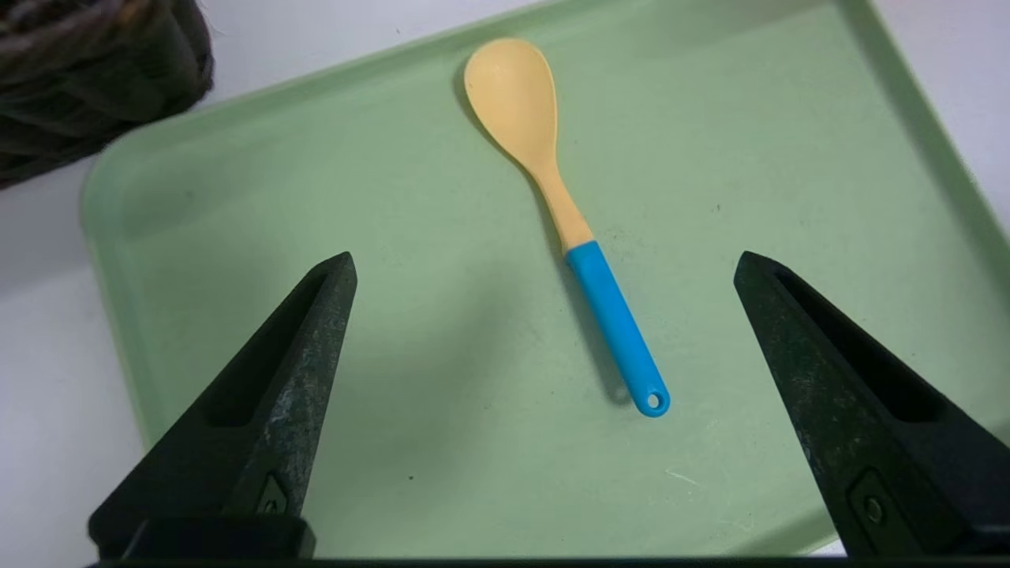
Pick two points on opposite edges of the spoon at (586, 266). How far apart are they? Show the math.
Actual span ≈ 18.5 cm
Opposite edges: (490, 41), (651, 416)
Span in pixels = √((651 - 490)² + (416 - 41)²) = 408 px
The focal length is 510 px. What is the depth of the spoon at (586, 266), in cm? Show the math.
Depth = focal length · actual span / span in pixels = 510 · 18.5 / 408 = 23.1 cm
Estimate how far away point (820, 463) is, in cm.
8.7
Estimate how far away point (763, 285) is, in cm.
10.6
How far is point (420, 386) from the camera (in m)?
0.22
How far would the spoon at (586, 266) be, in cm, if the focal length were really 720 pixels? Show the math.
Depth = focal length · actual span / span in pixels = 720 · 18.5 / 408 = 32.6 cm
